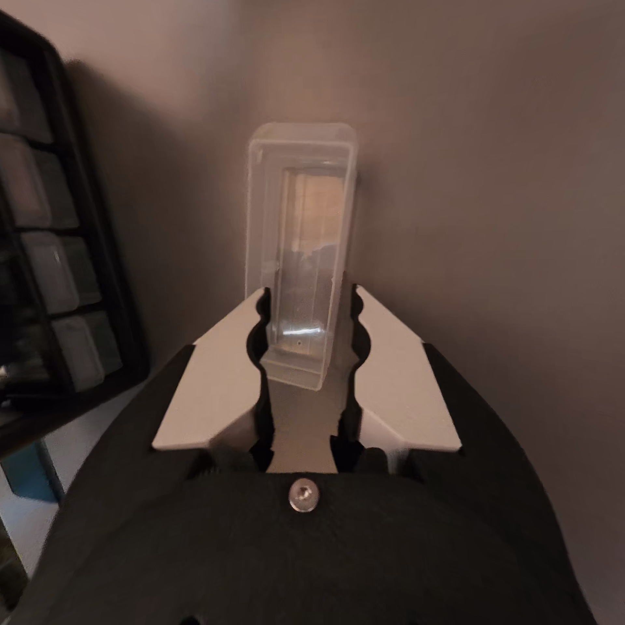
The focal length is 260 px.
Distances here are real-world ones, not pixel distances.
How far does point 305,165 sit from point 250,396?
0.154 m

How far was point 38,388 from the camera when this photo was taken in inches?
7.44

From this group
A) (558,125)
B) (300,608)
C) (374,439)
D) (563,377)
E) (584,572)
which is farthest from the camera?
(584,572)

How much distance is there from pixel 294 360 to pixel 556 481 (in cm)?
19.8

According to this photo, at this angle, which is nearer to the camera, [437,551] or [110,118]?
[437,551]

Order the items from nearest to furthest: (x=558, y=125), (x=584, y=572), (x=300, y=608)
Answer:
1. (x=300, y=608)
2. (x=558, y=125)
3. (x=584, y=572)

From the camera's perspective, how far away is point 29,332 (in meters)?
0.176

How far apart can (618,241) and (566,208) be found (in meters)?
0.032

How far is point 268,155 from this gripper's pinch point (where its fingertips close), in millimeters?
97

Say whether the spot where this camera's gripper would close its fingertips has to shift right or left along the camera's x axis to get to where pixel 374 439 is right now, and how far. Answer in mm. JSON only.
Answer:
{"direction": "right", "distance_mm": 17}

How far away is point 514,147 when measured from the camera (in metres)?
0.143

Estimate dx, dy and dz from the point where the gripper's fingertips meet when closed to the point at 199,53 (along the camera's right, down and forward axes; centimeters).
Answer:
(-7.4, -15.6, 2.0)

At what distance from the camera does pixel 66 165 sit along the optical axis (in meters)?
0.197

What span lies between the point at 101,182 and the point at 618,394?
39.5 cm

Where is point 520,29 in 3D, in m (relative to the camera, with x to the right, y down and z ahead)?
(0.104, -0.142, 0.131)

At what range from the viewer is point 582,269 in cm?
14.8

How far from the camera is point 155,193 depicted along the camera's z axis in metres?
0.206

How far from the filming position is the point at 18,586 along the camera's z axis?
2.222m

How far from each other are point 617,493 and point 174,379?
27.4 centimetres

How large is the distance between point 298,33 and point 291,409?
0.843 feet

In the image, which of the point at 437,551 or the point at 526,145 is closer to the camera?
the point at 437,551

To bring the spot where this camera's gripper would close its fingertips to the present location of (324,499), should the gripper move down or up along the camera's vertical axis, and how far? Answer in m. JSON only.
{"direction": "down", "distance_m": 0.050}

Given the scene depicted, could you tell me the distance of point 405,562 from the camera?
4.2cm

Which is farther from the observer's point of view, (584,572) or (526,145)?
(584,572)

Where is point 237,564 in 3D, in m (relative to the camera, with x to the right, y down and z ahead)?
(-0.012, 0.040, 0.042)

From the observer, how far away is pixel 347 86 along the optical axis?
15.6cm

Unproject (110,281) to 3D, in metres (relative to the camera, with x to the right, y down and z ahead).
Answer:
(-0.166, -0.025, 0.215)
